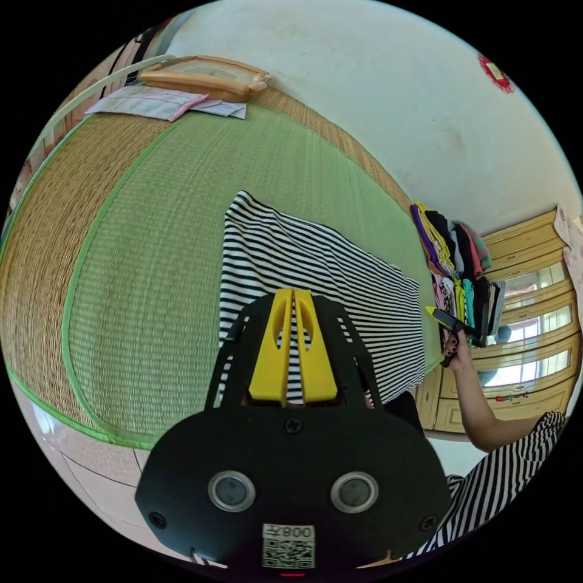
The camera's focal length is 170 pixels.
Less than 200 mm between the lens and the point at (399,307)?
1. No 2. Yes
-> 1
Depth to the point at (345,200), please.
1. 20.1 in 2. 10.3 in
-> 1
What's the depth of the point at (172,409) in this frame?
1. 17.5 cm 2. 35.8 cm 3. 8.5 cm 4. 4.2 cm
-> 1
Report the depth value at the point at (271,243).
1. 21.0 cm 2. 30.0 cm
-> 2
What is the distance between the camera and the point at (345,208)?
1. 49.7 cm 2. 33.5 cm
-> 1
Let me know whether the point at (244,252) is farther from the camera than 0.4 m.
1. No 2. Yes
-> 1
